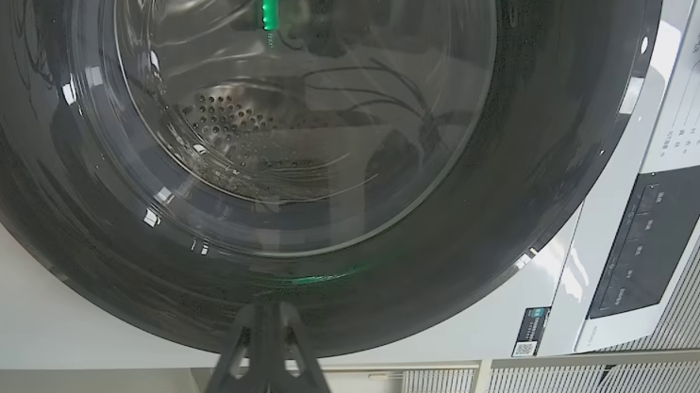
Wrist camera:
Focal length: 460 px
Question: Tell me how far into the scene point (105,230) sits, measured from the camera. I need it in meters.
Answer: 0.34 m.

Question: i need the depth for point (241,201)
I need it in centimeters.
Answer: 39 cm.

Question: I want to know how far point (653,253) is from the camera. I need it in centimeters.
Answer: 43 cm.

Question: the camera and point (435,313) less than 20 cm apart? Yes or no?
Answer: No.

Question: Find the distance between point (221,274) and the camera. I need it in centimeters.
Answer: 37 cm.

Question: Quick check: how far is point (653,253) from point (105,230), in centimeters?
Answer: 45 cm.

